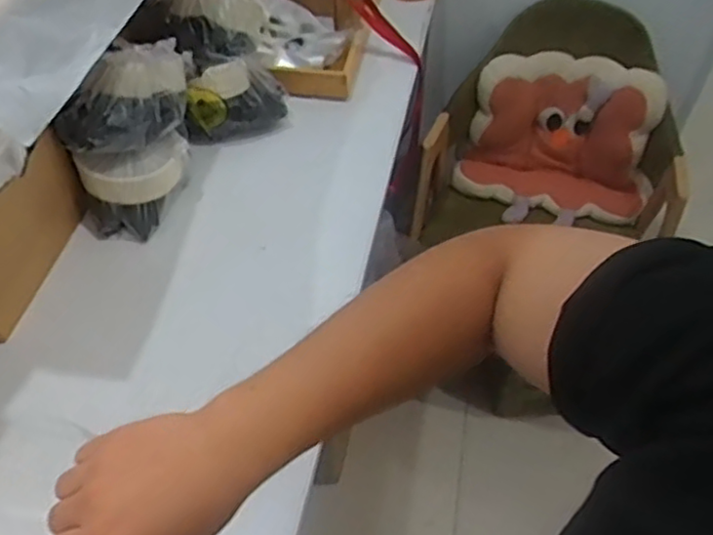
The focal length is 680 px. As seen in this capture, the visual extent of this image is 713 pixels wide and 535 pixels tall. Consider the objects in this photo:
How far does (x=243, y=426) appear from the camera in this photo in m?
0.370

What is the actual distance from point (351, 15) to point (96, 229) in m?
0.571

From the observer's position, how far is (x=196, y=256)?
89.0 centimetres

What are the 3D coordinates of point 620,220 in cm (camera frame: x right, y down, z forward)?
(57.7, -10.3, 148.4)

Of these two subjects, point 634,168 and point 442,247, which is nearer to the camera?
point 442,247

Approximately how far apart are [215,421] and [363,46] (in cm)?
93.2

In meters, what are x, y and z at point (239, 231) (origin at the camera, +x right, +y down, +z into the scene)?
(-0.156, -0.047, 0.907)

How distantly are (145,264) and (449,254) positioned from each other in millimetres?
574

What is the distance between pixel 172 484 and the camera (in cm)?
36.6

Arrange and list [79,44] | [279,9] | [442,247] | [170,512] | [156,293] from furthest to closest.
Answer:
1. [279,9]
2. [156,293]
3. [79,44]
4. [442,247]
5. [170,512]

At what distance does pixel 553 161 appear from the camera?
5.013 feet

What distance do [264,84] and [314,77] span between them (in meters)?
0.095

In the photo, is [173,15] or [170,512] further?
[173,15]

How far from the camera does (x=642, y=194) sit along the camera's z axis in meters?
1.505

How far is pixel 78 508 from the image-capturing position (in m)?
0.374

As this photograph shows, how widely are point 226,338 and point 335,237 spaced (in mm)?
194

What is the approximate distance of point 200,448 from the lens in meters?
0.370

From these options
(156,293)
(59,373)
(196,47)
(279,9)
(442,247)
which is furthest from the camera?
(279,9)

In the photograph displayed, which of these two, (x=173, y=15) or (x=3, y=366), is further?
(x=173, y=15)

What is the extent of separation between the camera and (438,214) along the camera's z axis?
1.765m

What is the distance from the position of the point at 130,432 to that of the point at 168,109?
0.583 metres

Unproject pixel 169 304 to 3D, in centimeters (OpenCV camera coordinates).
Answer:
(-23.3, 4.6, 84.8)

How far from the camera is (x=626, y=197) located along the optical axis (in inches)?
59.38
